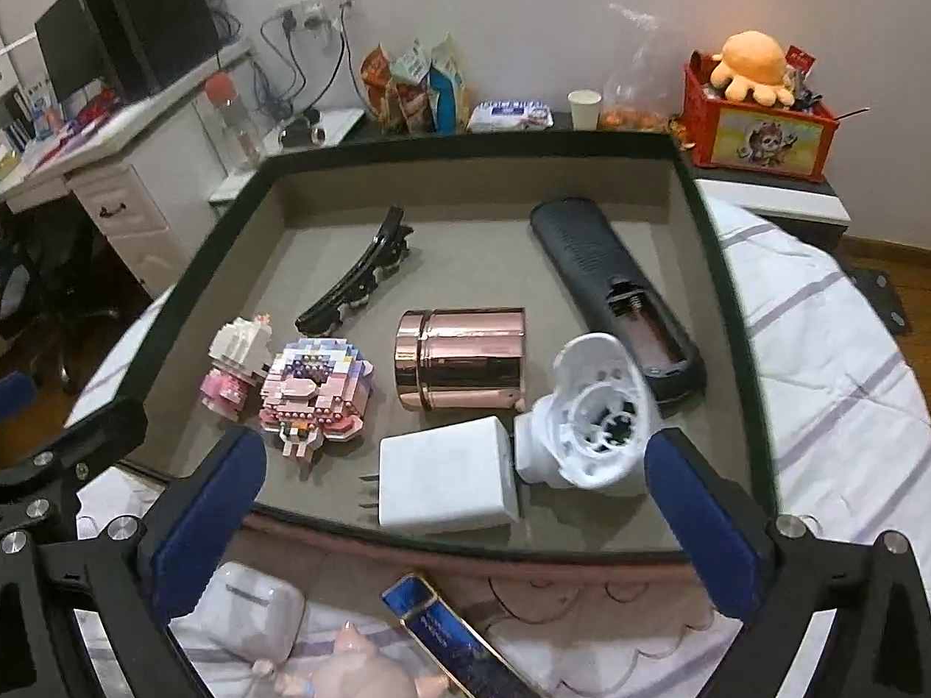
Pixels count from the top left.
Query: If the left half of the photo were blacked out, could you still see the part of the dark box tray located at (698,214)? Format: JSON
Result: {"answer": "yes"}
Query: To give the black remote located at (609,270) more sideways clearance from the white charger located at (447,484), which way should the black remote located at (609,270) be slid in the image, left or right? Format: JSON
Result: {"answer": "right"}
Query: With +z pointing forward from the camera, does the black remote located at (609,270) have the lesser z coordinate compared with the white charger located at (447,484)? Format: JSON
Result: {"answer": "no"}
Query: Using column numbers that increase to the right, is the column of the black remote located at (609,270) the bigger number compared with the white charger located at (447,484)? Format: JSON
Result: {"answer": "yes"}
